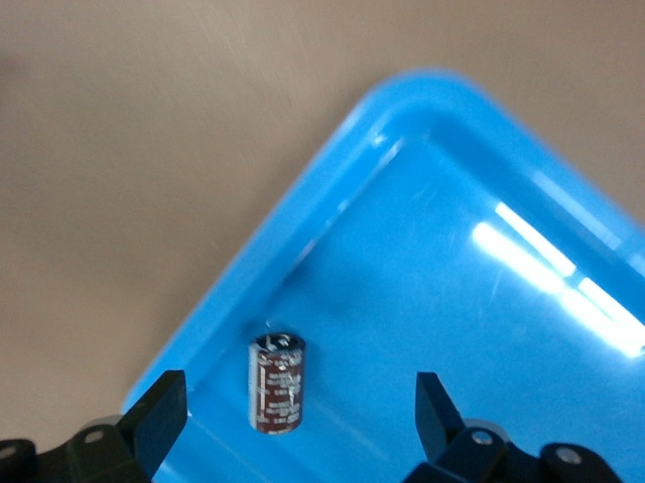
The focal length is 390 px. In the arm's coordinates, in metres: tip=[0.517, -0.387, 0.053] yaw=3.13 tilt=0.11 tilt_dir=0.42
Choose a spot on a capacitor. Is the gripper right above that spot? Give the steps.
Capacitor: at (277, 384)
Where the gripper would land: (317, 342)
Gap right in the image: about -0.018 m
Gap up in the image: about -0.013 m
Image right, in the arm's axes = (cos(yaw), sin(yaw)) = (cos(3.13), sin(3.13)) = (-1.000, 0.012)
Image up, in the arm's axes = (-sin(yaw), cos(yaw)) = (-0.012, -1.000)
Move = gap right * image right + gap up * image up = -0.018 * (-1.000, 0.012) + (-0.013) * (-0.012, -1.000) = (0.018, 0.013) m
Goal = tip + move = (0.517, -0.387) + (0.018, 0.013) = (0.535, -0.374) m
Distance to move = sqrt(0.018^2 + 0.013^2) = 0.022 m
Lined up (within 0.02 m)? 0.022 >= 0.02, so no
